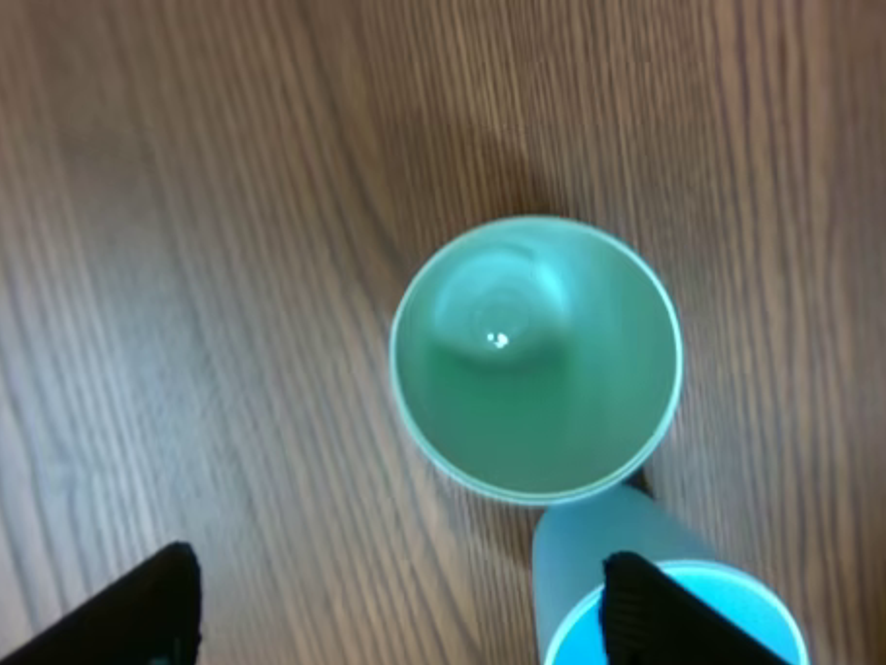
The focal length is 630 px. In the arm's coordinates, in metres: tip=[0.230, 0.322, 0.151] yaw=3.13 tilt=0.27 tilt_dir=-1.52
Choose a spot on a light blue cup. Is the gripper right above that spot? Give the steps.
Light blue cup: at (609, 524)
Where the gripper would land: (409, 428)
Offset right in the image ≈ 0.070 m
Offset up in the image ≈ -0.047 m
Image right, in the arm's axes = (cos(yaw), sin(yaw)) = (cos(3.13), sin(3.13)) = (-1.000, 0.012)
Image up, in the arm's axes = (-sin(yaw), cos(yaw)) = (-0.012, -1.000)
Move = offset right * image right + offset up * image up = 0.070 * (-1.000, 0.012) + (-0.047) * (-0.012, -1.000) = (-0.069, 0.048) m
Goal = tip + move = (0.230, 0.322) + (-0.069, 0.048) = (0.161, 0.370) m
Length of the move = sqrt((-0.069)^2 + 0.048^2) = 0.084 m
Lined up (within 0.02 m)? 0.084 >= 0.02, so no
